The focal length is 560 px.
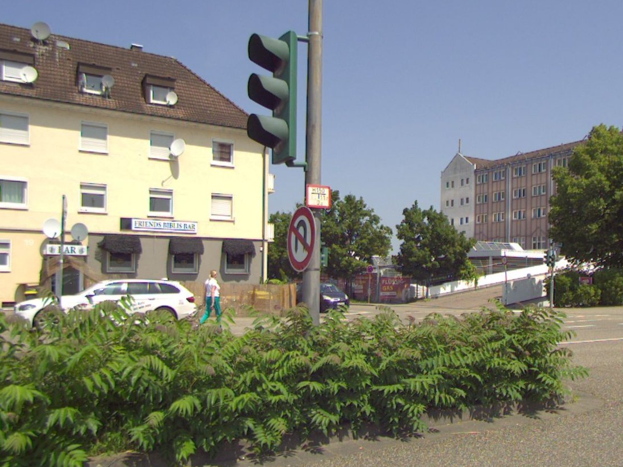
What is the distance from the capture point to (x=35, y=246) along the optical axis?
26.9 metres

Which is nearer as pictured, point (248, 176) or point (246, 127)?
point (246, 127)

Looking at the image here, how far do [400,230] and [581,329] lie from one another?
27298 mm

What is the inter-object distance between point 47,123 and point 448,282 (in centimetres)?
2872

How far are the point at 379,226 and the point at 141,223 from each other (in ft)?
81.0

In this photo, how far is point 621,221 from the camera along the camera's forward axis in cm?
2980

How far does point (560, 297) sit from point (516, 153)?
49.7m

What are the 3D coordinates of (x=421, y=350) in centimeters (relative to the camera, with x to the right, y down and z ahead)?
(111, 114, 553)

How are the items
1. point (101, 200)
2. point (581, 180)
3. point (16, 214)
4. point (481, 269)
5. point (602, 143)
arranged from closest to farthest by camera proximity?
point (16, 214) → point (101, 200) → point (581, 180) → point (602, 143) → point (481, 269)

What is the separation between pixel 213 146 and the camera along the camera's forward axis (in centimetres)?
3126

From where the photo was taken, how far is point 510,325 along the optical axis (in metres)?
6.22

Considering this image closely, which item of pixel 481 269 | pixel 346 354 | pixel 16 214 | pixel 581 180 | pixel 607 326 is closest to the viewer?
pixel 346 354

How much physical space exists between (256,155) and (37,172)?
429 inches

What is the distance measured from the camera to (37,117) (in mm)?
27236

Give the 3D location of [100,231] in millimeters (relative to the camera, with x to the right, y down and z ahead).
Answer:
(-10290, -65, 28189)

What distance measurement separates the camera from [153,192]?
29.5m

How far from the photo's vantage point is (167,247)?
29.0 m

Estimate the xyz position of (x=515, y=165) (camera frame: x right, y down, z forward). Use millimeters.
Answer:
(28457, -8958, 76496)

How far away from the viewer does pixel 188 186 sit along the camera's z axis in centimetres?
3017

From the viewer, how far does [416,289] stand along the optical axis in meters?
47.7

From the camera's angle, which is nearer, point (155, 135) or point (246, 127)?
point (246, 127)

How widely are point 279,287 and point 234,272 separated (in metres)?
5.15
